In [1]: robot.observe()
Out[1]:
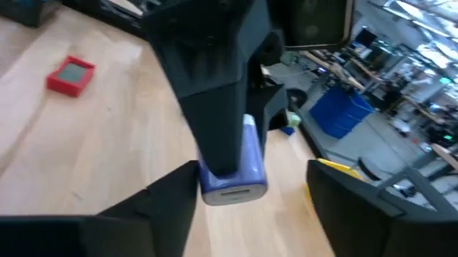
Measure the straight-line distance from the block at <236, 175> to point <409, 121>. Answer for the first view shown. Around 5.54 m
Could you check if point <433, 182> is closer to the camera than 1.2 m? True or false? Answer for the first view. False
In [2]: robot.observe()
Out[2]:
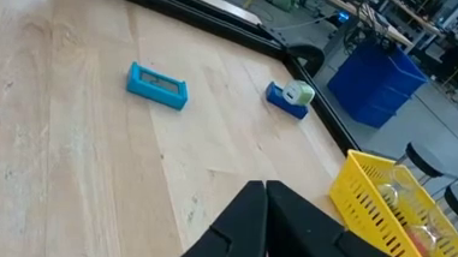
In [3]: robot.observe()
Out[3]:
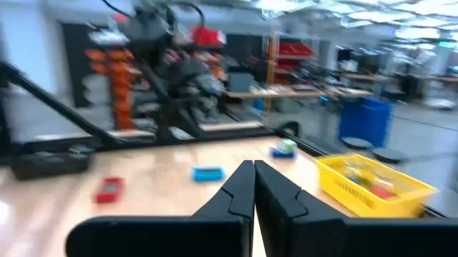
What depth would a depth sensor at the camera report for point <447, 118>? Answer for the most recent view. Around 4.31 m
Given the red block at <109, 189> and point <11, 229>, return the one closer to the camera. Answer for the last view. Point <11, 229>
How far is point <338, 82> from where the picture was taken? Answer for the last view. Around 4.51 m
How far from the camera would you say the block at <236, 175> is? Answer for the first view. Around 0.09 m
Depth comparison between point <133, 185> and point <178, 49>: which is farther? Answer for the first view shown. Point <133, 185>
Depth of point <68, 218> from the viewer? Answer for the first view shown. Around 0.04 m
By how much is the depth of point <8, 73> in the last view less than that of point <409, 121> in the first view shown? 3.93 m
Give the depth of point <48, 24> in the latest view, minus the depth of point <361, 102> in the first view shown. 0.94 m
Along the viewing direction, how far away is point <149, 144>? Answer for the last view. Around 0.64 m
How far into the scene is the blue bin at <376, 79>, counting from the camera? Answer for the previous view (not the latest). Around 2.94 m
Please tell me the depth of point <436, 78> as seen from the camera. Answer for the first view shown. Around 4.17 m
